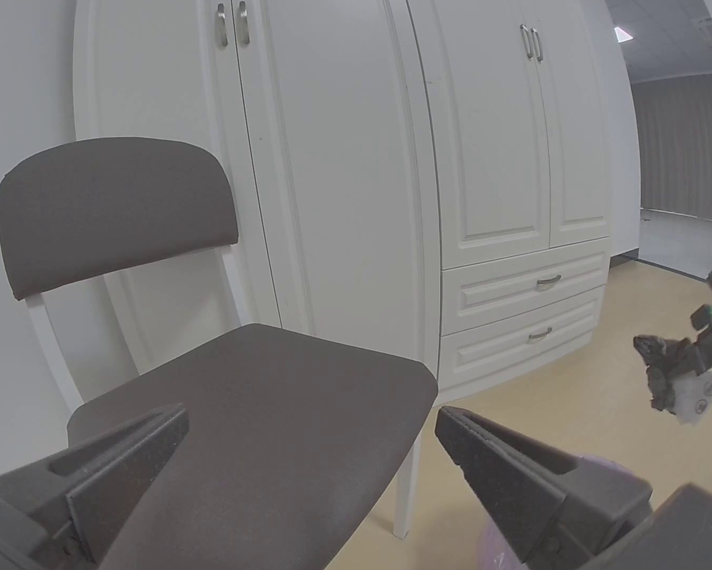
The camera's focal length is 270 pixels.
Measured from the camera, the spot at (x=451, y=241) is 658 millimetres away.
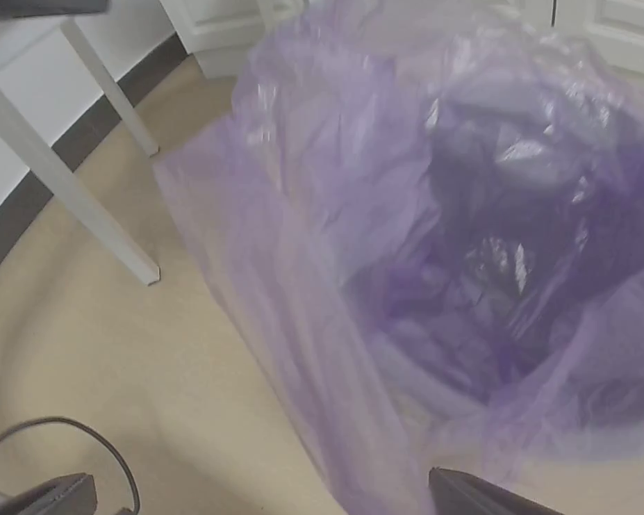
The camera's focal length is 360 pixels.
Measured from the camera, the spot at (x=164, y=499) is 310 millimetres away.
